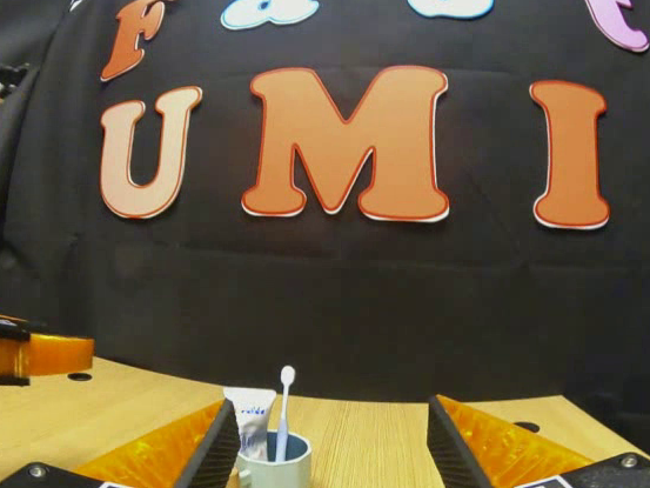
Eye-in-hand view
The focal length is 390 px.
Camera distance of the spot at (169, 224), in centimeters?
Around 72 cm

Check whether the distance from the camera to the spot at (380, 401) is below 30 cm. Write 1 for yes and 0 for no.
0

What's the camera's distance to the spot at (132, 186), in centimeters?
Around 75 cm

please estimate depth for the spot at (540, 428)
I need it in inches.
Around 19 in

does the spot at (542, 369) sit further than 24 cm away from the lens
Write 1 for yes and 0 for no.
1

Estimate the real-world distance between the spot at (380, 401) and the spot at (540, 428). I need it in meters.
Around 0.31 m

